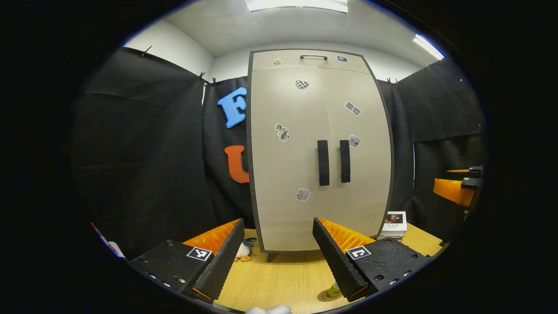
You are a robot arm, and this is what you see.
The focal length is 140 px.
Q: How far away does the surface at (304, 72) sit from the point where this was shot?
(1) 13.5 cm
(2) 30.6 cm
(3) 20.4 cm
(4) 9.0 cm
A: 2
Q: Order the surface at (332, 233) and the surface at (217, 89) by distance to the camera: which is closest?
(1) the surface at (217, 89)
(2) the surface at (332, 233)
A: 2
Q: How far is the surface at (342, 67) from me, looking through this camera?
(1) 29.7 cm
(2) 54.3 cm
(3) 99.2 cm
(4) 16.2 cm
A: 1
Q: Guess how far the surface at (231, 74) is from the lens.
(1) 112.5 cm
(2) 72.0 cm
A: 1
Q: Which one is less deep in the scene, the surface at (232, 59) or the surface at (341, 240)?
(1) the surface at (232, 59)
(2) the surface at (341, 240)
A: 2
